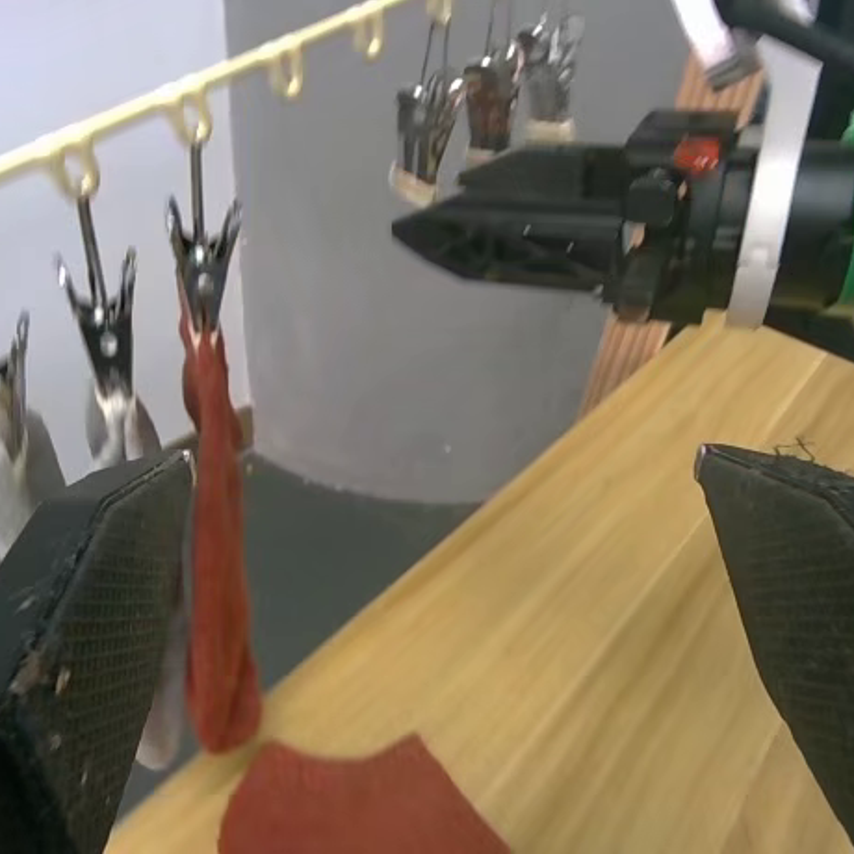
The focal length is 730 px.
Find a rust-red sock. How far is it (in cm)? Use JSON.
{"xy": [388, 802], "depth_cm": 28.6}
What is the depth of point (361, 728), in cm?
30.9
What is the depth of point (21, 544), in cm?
7.2
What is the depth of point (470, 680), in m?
0.33
